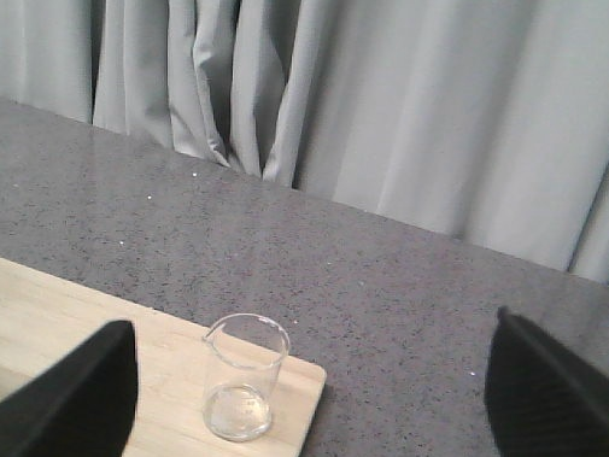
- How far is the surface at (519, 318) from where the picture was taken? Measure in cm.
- Approx. 11.3 centimetres.
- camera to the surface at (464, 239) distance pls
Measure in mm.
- Approx. 728 millimetres.
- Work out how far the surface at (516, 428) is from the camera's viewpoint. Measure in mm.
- Approx. 104 millimetres.
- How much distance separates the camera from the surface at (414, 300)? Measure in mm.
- Approx. 577 millimetres.
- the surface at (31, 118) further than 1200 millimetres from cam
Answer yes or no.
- No.
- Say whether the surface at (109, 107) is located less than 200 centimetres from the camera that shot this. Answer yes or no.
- Yes.
